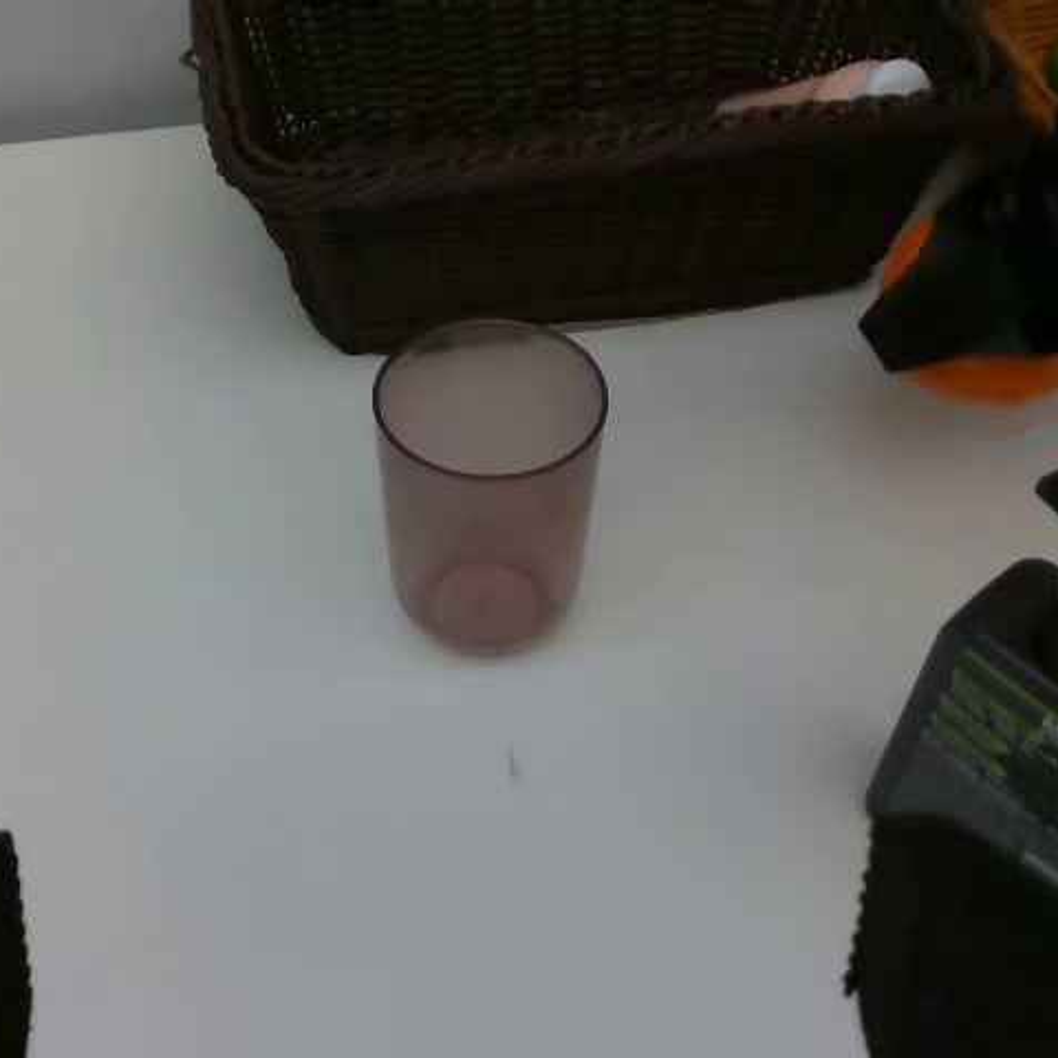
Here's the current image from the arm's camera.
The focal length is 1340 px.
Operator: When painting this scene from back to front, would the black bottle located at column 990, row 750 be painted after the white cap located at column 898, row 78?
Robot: Yes
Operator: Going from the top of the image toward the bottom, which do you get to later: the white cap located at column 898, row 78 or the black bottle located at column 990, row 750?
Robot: The black bottle
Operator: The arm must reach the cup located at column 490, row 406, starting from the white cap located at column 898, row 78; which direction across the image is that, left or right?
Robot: Left
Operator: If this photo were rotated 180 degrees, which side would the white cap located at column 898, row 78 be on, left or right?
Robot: Left
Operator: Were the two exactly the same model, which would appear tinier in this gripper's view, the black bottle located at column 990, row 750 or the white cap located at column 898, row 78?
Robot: The white cap
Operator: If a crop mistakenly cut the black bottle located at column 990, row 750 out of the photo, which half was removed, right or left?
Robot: Right
